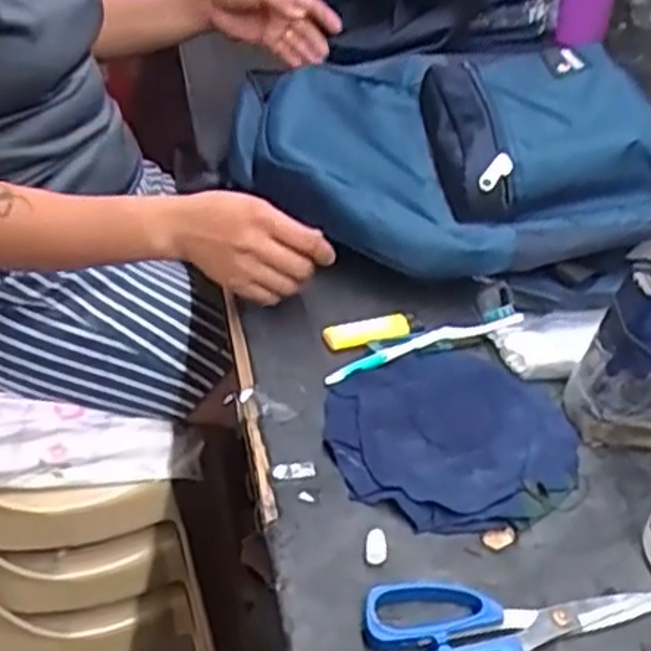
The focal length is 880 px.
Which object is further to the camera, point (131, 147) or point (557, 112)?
point (131, 147)

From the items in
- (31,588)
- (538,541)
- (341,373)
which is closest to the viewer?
(538,541)

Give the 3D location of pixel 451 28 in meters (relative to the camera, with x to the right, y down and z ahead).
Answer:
(0.164, -0.384, 1.141)

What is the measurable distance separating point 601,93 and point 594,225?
0.434ft

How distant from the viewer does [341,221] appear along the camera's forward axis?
729mm

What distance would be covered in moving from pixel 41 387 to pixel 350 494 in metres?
0.420

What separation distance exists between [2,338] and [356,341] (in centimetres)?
35.8

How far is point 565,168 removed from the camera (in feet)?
2.479

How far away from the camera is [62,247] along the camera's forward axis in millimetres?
710

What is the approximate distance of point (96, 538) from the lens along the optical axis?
850 mm

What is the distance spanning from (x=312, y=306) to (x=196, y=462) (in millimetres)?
244

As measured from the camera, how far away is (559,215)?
76.3cm

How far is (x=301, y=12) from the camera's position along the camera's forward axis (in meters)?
0.957

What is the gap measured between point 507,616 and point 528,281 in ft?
1.111

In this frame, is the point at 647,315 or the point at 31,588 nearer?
the point at 647,315

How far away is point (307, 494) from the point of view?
560mm

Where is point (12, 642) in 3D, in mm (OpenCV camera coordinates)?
(-331, 336, 934)

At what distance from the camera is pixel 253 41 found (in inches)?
41.04

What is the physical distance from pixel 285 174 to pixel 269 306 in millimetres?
118

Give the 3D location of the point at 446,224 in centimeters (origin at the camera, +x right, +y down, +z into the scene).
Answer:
(10.5, -8.9, 76.8)

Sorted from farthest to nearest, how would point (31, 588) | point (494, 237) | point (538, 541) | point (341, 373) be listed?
point (31, 588), point (494, 237), point (341, 373), point (538, 541)

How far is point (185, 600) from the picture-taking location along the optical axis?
0.946m

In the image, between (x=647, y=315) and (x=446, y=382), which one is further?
(x=446, y=382)
